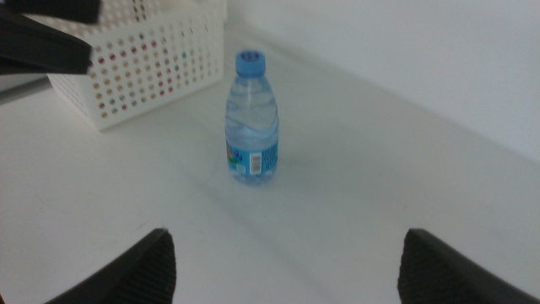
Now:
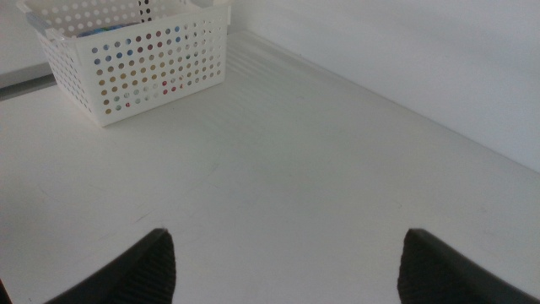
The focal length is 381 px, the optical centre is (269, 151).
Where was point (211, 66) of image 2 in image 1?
[208, 64]
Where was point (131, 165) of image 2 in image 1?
[129, 169]
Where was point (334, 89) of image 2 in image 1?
[336, 83]
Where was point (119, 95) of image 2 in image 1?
[114, 97]
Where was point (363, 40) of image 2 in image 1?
[364, 32]
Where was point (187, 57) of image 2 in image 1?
[183, 55]
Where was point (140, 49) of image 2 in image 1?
[134, 49]
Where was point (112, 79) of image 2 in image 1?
[107, 82]
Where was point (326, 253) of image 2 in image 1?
[332, 257]
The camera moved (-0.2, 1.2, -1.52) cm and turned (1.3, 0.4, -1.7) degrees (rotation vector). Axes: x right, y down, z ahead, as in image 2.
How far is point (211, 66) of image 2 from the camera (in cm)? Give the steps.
In image 1: (208, 64)
Lens distortion: small
Without the rotation = (208, 64) rotated by (-1.3, -0.4, 1.7) degrees = (208, 71)
Disparity in y = 71 - 66 = 5 px, too small to triangulate
Depth by eye ~ 66.5 cm
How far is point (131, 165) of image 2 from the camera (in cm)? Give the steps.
In image 1: (129, 169)
Lens distortion: small
Without the rotation = (129, 169) rotated by (-1.3, -0.4, 1.7) degrees = (125, 174)
Disparity in y = 174 - 165 = 9 px, too small to triangulate
Depth by eye ~ 52.5 cm
